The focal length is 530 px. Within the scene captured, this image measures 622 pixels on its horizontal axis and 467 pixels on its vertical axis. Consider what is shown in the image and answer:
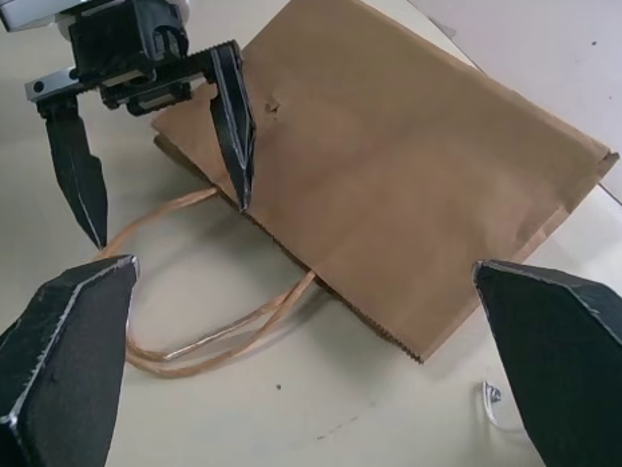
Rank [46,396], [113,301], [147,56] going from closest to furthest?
[46,396] → [113,301] → [147,56]

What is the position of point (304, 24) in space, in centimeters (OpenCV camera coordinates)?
(-0.4, -12.2, 30.3)

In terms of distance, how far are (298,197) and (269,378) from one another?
0.09m

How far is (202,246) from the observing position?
27.4 cm

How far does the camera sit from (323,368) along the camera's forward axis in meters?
0.25

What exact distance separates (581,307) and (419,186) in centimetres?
19.0

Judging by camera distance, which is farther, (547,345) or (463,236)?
(463,236)

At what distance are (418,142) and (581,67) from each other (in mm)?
188

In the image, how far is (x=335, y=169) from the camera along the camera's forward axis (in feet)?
0.90

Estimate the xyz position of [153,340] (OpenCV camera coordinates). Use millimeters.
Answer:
(-76, 51, 247)

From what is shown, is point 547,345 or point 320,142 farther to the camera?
point 320,142

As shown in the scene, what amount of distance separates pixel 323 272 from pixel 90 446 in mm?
190

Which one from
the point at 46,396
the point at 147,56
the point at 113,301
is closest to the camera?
the point at 46,396

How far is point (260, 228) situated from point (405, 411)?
0.380 feet

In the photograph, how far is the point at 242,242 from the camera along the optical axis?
0.913 ft

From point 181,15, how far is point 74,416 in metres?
0.22

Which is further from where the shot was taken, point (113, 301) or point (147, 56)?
point (147, 56)

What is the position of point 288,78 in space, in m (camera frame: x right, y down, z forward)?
(-0.013, -0.088, 0.295)

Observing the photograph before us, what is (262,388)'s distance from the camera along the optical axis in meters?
0.24

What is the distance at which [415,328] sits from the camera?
0.24m

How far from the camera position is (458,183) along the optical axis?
0.26 metres

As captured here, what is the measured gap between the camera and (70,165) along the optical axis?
0.23m

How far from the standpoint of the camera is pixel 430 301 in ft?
0.80
